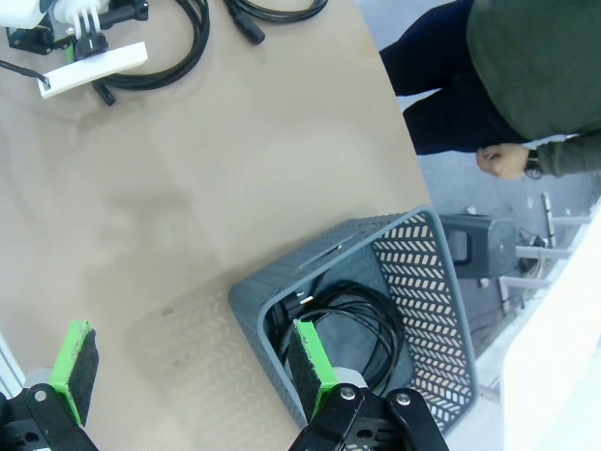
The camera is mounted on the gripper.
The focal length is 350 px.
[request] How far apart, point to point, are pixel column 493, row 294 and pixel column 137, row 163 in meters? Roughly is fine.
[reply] In the real scene, pixel column 493, row 294 and pixel column 137, row 163 are separated by 1.78 m, point to point.
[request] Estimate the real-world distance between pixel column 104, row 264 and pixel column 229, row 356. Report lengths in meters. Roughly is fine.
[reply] In the real scene, pixel column 104, row 264 and pixel column 229, row 356 are separated by 0.18 m, point to point.
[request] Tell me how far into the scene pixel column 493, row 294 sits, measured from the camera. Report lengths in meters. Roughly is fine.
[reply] Seen from the camera, pixel column 493, row 294 lies at a depth of 1.63 m.
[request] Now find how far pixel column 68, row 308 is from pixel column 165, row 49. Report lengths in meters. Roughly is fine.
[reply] As the crow flies, pixel column 165, row 49 to pixel column 68, row 308 is 0.35 m.
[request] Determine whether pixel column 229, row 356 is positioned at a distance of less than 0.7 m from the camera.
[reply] Yes
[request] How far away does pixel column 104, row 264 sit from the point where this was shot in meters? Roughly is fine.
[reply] The camera sees pixel column 104, row 264 at a depth of 0.37 m.
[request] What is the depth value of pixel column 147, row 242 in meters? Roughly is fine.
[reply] Measured from the camera, pixel column 147, row 242 is 0.38 m away.
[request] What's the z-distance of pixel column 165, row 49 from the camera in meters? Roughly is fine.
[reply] Along the camera's viewing axis, pixel column 165, row 49 is 0.39 m out.
